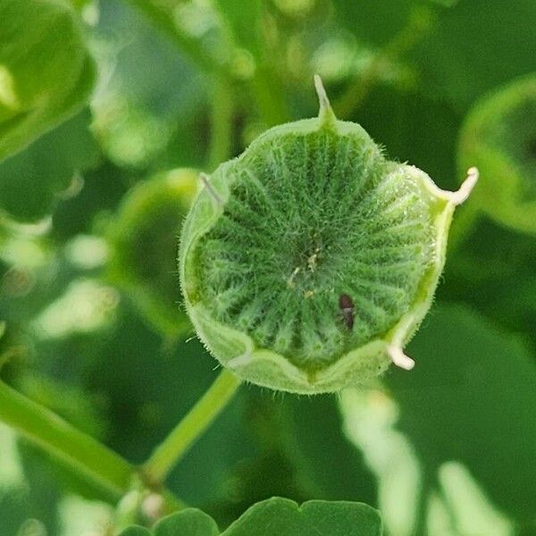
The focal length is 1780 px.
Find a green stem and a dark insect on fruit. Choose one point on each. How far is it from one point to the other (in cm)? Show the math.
Green stem: pixel (191, 426), depth: about 15.3 cm
Dark insect on fruit: pixel (347, 310), depth: about 12.7 cm
Gap across the image: about 1.6 cm
Depth gap = 15.3 - 12.7 = 2.6 cm
Distance = sqrt(gap across the image^2 + depth gap^2) = sqrt(1.6^2 + 2.6^2) = 3.1 cm
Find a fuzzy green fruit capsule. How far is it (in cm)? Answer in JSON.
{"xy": [314, 256], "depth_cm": 12.7}
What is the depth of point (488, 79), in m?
0.18
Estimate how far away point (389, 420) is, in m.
0.17
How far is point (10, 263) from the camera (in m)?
0.20
